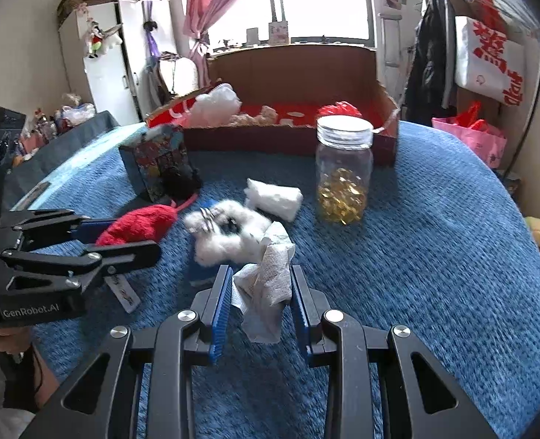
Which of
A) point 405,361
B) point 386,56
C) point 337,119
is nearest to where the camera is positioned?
point 405,361

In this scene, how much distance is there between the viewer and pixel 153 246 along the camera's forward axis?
0.133m

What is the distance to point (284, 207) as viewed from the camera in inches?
7.05

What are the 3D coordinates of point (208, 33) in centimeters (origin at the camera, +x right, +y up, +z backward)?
(-58.0, 184.5, -164.4)

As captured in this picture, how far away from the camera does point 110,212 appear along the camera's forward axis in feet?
0.726

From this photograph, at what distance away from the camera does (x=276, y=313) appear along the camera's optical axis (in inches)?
3.85

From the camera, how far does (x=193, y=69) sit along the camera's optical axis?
5.775 feet

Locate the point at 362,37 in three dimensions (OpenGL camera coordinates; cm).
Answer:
(78.3, 148.3, -130.7)

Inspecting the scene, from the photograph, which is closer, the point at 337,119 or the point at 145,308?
the point at 145,308

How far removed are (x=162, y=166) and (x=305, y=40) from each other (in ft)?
6.399

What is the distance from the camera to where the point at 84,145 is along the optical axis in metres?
1.046

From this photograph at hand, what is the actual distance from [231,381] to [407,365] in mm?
88

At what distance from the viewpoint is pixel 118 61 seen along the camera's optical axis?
117.7 cm

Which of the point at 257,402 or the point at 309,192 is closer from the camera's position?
the point at 257,402

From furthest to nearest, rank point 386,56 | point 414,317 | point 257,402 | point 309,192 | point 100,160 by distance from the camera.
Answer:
1. point 386,56
2. point 100,160
3. point 309,192
4. point 414,317
5. point 257,402

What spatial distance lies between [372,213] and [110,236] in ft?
0.677

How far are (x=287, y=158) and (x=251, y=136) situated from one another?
51 millimetres

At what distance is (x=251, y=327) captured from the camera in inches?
4.23

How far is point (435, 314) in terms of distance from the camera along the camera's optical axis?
0.108 m

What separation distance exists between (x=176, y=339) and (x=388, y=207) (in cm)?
19.5

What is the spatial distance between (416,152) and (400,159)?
4.8cm

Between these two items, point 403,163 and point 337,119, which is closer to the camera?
point 337,119

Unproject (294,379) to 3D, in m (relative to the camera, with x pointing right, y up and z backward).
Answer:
(0.014, -0.083, -0.096)
